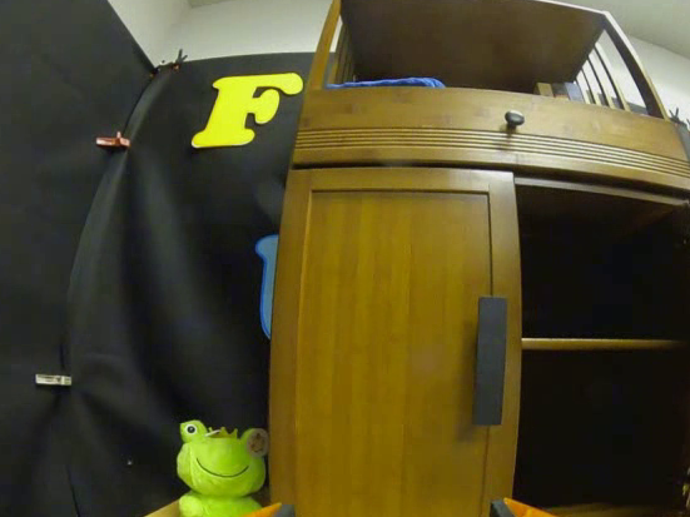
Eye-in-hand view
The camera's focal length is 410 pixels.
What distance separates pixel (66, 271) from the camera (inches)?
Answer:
Depth: 32.2 in.
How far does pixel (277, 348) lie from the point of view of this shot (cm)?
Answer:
About 43.7 cm.
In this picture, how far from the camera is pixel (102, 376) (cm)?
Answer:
Its depth is about 84.2 cm.
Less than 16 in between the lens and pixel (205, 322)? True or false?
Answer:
false
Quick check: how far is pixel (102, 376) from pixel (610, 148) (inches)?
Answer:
Looks like 46.0 in.
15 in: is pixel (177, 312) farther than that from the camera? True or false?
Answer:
true
